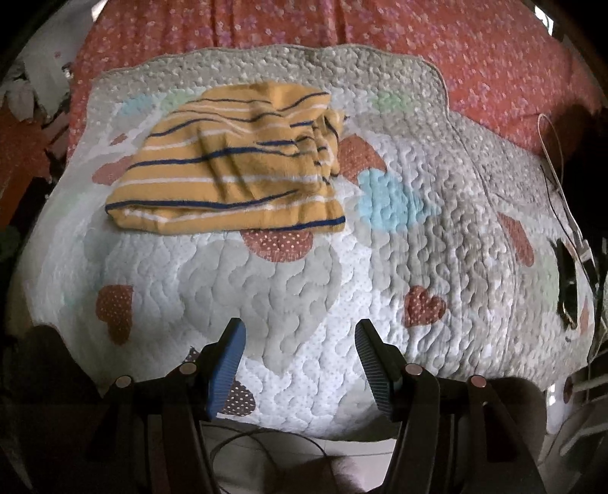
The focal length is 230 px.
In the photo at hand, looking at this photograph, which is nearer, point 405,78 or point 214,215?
point 214,215

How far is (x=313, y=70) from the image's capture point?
33.6 cm

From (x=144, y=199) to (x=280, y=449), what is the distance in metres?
0.533

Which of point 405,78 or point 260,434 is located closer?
point 405,78

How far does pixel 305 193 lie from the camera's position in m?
0.185

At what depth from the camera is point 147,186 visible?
0.157 meters

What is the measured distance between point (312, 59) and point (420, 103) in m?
0.223

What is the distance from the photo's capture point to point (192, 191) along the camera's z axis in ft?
0.537

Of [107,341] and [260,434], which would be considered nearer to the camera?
[107,341]

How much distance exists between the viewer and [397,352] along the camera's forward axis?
8.5cm

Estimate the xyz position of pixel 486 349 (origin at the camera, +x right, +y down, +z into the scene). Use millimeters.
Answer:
(185, 88, 166)

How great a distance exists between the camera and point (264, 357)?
16.4cm

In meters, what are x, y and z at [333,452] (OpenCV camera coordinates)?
(0.075, 0.435, 0.395)

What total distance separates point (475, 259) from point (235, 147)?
24.5cm

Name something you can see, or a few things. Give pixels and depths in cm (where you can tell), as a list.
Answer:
- mat (436, 227): 22.4 cm
- white cable (559, 171)

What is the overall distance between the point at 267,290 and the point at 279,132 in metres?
0.130

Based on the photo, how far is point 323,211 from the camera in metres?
0.187

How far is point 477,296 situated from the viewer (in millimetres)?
179
